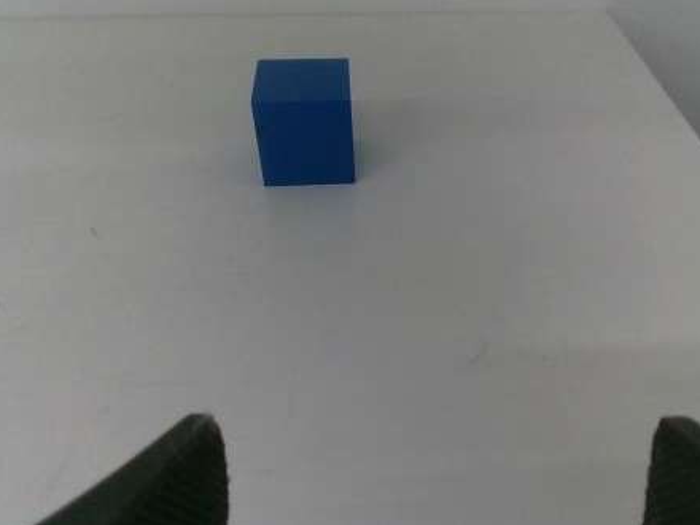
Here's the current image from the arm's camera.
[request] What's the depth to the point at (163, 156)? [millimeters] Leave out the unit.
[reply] 429
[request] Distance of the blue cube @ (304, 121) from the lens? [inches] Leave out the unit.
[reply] 14.7
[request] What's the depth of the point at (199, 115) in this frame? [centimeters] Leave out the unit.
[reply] 46.8
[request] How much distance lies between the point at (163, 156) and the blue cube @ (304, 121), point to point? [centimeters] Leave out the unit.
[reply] 10.2
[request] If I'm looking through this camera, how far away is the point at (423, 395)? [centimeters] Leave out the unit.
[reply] 27.6
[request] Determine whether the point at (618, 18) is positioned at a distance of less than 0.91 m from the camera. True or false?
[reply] True
